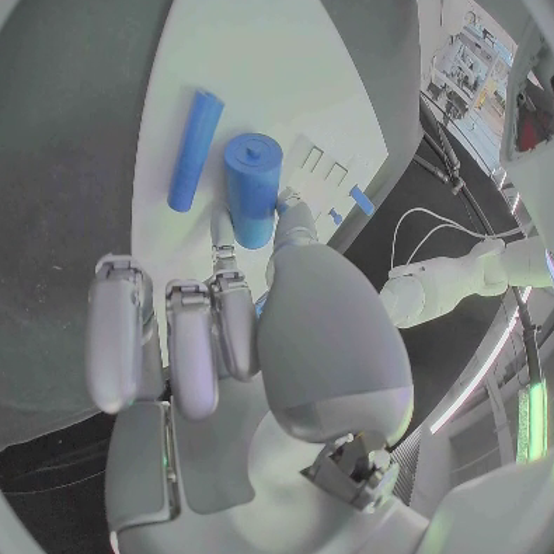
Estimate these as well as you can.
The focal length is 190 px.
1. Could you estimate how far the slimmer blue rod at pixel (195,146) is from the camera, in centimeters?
7.7
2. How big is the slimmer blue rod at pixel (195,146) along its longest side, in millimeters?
51
